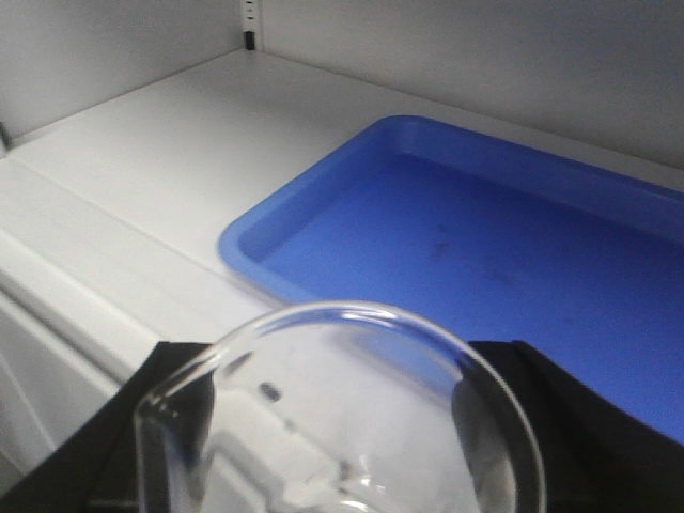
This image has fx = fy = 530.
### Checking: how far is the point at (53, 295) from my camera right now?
0.380 metres or so.

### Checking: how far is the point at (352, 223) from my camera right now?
0.427 metres or so.

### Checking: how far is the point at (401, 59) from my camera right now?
0.620 metres or so.

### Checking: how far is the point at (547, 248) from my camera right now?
0.406 metres or so.

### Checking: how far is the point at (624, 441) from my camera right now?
0.075 metres or so.

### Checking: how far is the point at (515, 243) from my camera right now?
0.411 metres or so.

